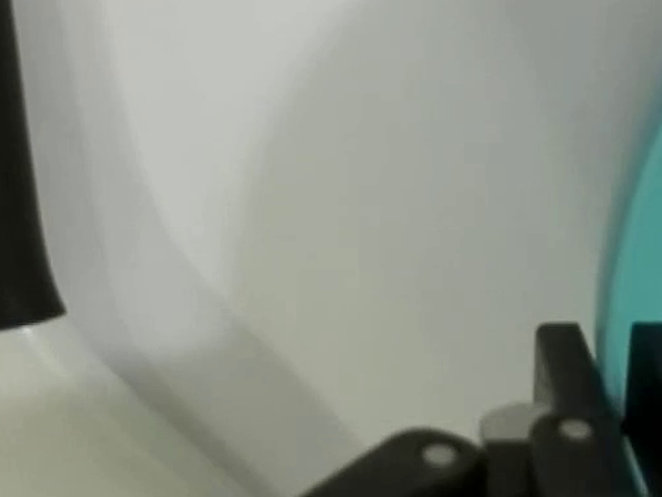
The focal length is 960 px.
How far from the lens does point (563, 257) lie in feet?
0.712

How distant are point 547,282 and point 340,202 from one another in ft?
0.168

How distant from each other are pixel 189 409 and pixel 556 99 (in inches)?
4.26

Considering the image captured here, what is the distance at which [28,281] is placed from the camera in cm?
18.3

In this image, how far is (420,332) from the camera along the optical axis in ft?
0.726

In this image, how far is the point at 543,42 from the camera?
0.676ft

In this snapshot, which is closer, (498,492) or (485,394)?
(498,492)

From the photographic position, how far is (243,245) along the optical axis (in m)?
0.217

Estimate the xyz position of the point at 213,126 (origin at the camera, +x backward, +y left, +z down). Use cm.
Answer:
(-21.1, 2.5, -2.6)

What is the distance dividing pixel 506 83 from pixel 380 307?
0.189 ft

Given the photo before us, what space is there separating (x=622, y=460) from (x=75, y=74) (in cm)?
14.2

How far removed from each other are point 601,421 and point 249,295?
107 millimetres

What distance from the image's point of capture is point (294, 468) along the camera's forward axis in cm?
22.6

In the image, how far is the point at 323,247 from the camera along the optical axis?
217mm

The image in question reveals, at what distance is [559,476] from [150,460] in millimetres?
121

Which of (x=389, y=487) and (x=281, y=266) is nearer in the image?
(x=389, y=487)

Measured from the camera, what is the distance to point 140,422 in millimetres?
215

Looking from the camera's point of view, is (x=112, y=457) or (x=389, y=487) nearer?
(x=389, y=487)

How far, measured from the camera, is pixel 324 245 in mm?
217

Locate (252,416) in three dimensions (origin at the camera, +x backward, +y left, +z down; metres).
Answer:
(-0.223, 0.018, 0.039)

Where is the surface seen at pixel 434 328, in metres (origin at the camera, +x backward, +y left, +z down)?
(-0.221, -0.024, 0.019)
